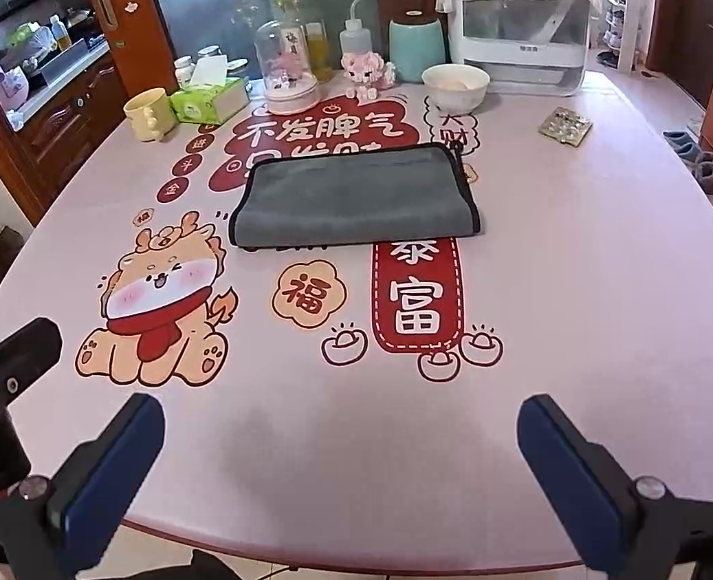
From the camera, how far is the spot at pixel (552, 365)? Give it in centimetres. 36.5 centimetres
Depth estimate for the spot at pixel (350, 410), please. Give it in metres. 0.365 metres
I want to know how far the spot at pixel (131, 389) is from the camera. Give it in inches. 15.6 inches
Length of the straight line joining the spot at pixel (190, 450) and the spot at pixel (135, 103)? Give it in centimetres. 70.4 centimetres
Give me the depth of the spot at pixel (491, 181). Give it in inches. 21.0 inches
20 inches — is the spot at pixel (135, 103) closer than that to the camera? No
